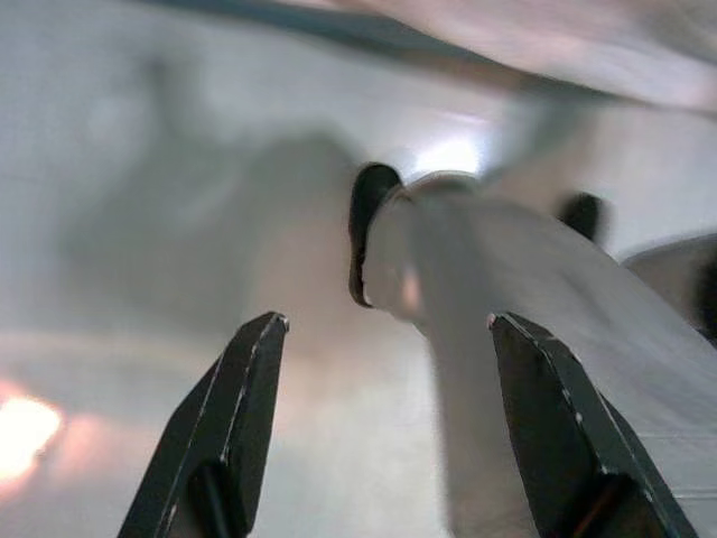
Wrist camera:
The depth of pixel (608,235) minus the depth of pixel (568,436) comes out to 510 mm.
Between pixel (508,152) and pixel (140,65), the distance is 463 mm.
The camera sees pixel (263,334) at a depth of 95 mm.
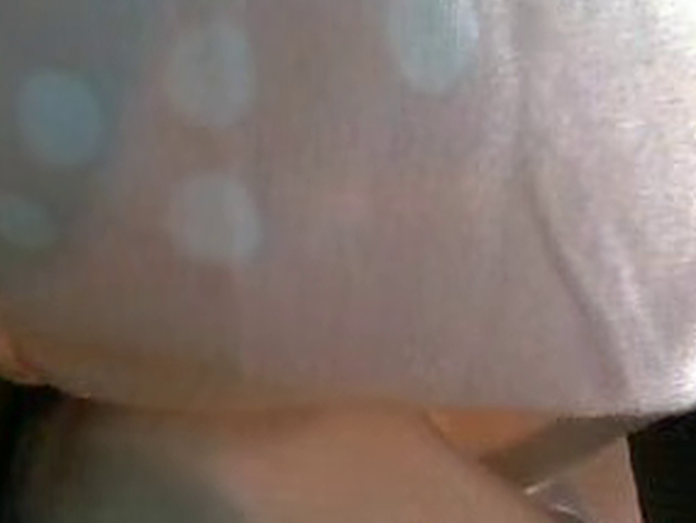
Between pixel (645,309) and pixel (592,76), the distance is 20 mm.
The camera sees pixel (685,406) at a depth of 92 mm.
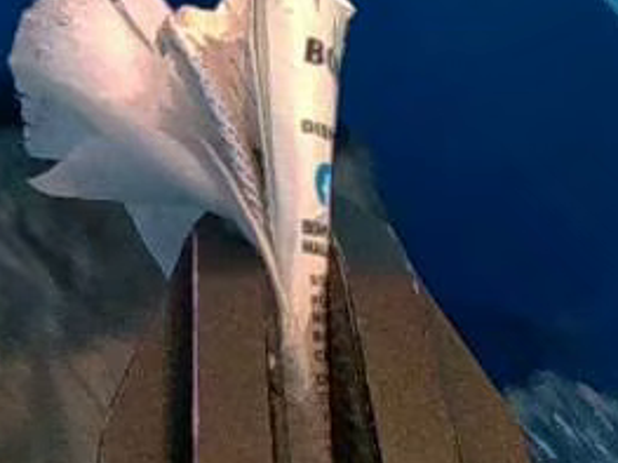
Between pixel (215,440) and pixel (388,370), the distance is 15 mm.
The camera sees pixel (3,372) at a depth of 192 mm.
